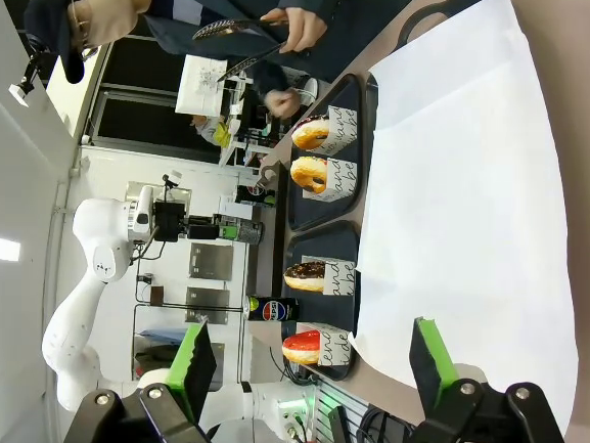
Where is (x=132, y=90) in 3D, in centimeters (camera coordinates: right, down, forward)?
(-170.3, -137.7, 350.4)

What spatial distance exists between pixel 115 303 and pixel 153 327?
45.6 cm

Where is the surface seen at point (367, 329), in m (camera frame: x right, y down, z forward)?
(0.095, 0.141, 0.468)

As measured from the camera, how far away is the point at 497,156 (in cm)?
30.2

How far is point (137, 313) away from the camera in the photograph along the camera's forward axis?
3.25m

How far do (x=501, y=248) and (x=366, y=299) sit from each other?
0.739 feet

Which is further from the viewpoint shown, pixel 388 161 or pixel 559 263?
pixel 388 161

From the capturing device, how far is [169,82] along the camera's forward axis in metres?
3.61

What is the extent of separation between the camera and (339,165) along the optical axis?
0.59m

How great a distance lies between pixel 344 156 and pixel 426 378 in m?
0.55

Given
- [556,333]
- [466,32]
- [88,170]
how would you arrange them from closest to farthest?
1. [556,333]
2. [466,32]
3. [88,170]

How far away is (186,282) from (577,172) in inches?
137.35

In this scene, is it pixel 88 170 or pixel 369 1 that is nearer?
pixel 369 1

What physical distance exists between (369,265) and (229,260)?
3.18 m

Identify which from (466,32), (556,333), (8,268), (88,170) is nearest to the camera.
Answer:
(556,333)

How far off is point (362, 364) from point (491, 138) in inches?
14.43

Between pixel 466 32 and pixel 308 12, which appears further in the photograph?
pixel 308 12

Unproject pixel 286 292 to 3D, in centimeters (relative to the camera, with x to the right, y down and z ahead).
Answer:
(-1.8, 15.9, 83.2)

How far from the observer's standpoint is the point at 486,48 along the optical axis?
1.035 ft

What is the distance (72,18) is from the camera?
510 millimetres

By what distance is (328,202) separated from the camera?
2.228 ft

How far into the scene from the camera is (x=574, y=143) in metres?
0.23

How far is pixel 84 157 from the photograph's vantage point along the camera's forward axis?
3.33 meters
